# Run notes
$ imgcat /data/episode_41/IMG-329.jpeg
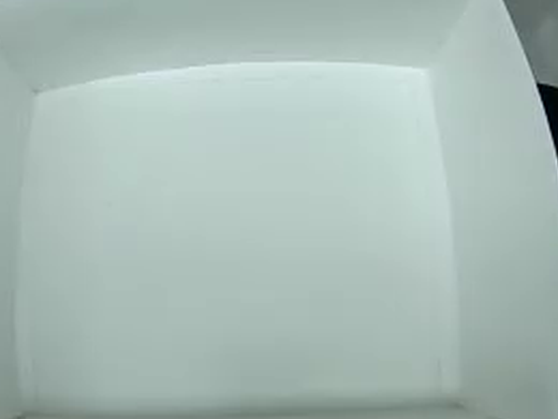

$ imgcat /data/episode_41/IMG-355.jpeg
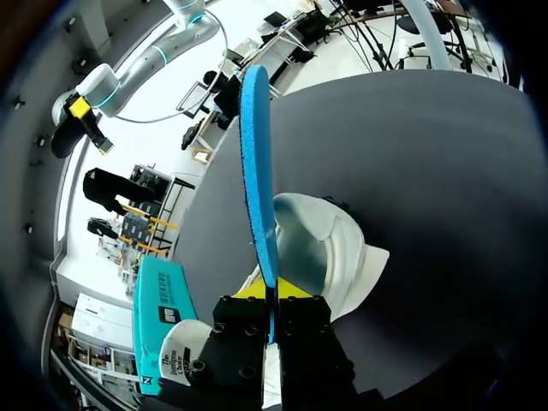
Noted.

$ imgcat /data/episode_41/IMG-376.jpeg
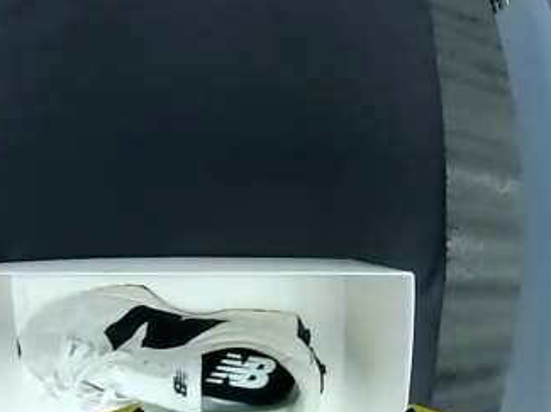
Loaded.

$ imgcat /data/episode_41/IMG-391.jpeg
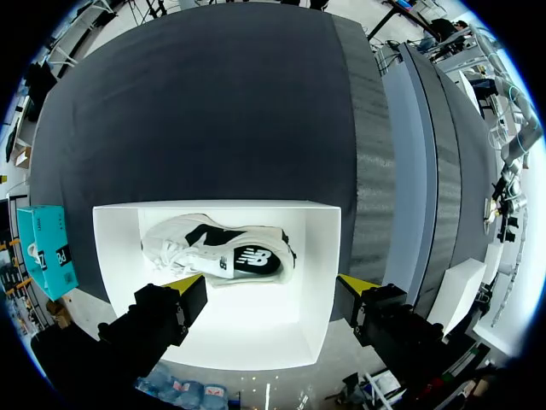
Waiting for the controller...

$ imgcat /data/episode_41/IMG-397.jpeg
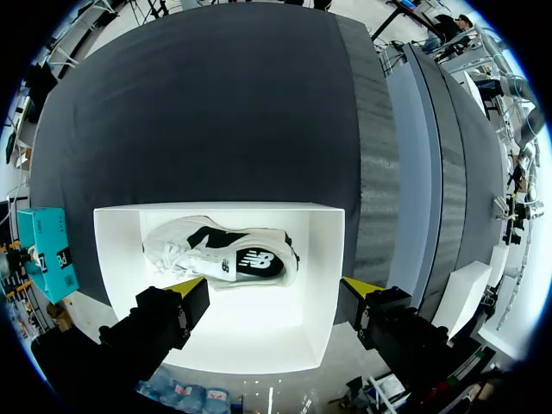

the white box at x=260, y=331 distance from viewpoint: 36.5cm
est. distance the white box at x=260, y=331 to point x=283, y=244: 25.1cm
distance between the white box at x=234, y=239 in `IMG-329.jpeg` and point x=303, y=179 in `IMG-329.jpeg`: 7.3cm
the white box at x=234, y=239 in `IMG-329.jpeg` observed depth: 35.3cm
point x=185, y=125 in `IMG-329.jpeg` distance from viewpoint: 37.9cm
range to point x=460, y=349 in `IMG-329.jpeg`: 33.0cm
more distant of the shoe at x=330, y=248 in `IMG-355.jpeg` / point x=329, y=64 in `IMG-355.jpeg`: Point x=329, y=64 in `IMG-355.jpeg`
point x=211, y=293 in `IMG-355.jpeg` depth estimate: 37.1cm
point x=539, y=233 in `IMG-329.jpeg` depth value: 23.4cm
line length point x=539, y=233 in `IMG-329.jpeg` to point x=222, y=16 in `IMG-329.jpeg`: 27.1cm
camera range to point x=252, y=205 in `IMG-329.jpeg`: 36.1cm
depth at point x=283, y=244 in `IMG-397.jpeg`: 28.7cm
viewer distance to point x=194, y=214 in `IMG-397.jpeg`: 33.2cm
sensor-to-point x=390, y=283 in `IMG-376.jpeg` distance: 24.0cm
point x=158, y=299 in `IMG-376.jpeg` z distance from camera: 32.2cm
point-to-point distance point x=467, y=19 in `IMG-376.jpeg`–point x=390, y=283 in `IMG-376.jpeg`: 41.3cm
